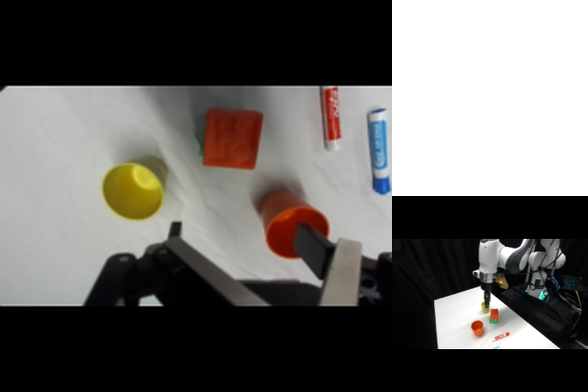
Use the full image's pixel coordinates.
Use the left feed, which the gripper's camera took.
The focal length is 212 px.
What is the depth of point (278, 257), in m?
0.392
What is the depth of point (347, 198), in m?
0.339
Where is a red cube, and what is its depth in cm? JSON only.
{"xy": [233, 137], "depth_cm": 21.4}
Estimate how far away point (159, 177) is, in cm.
27.0
